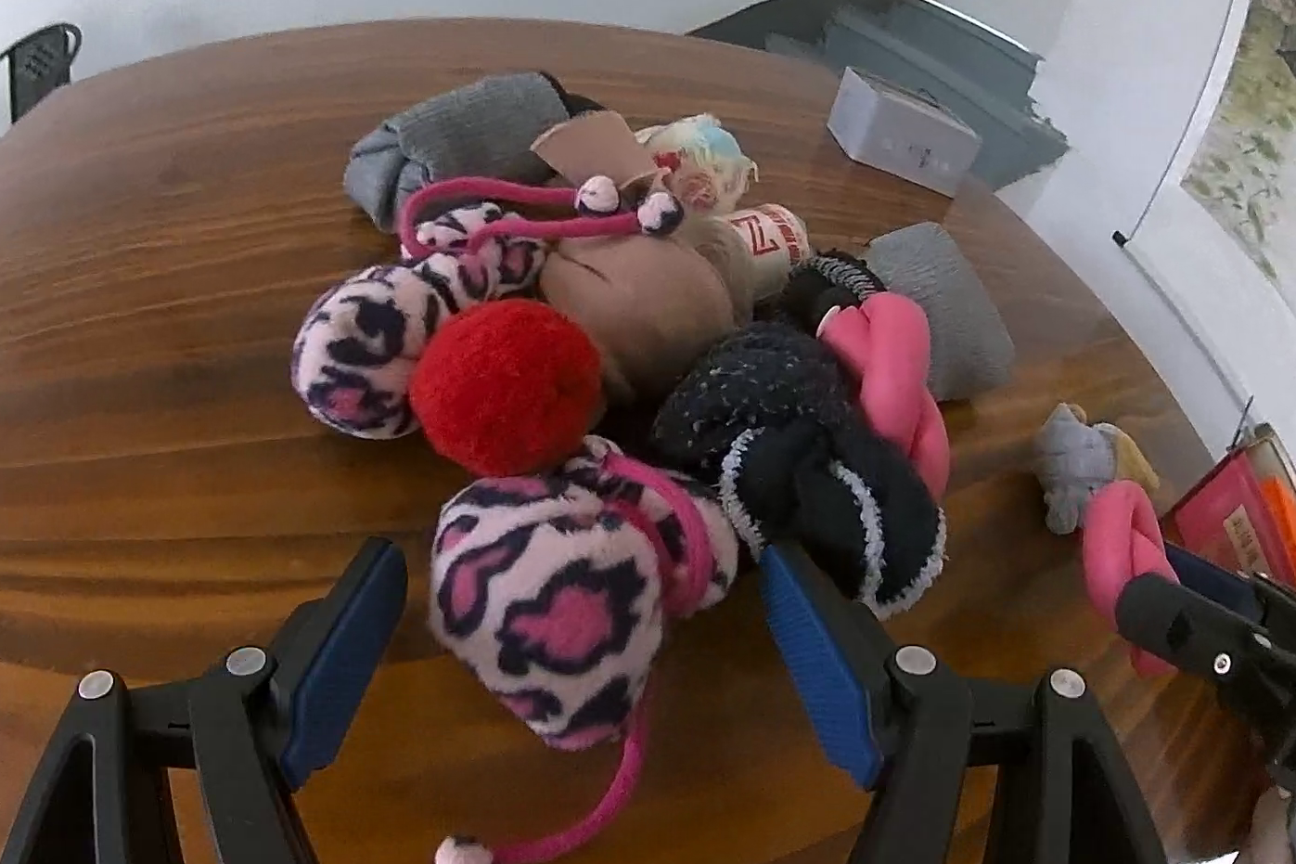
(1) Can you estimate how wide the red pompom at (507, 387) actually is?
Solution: Approx. 37 millimetres.
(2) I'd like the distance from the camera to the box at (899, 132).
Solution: Approx. 345 millimetres.
